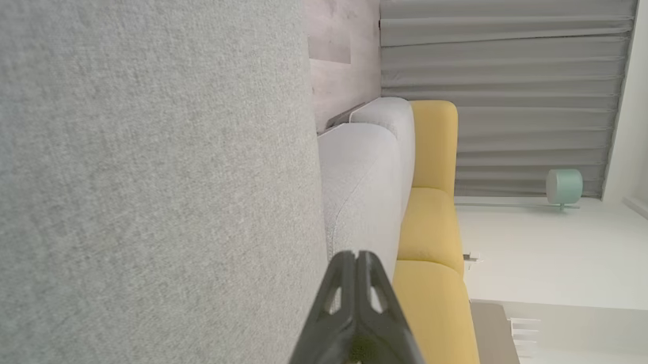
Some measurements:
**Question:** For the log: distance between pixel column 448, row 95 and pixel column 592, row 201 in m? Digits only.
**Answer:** 1.67

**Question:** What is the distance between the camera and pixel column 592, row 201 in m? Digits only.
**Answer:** 3.42

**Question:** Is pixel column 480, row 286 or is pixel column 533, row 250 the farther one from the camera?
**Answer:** pixel column 533, row 250

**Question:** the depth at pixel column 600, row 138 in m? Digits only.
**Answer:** 3.31

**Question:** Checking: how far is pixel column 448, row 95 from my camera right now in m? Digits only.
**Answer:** 3.56

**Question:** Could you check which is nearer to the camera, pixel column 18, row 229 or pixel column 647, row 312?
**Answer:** pixel column 18, row 229

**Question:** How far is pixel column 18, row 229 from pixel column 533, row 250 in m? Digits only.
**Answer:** 2.86

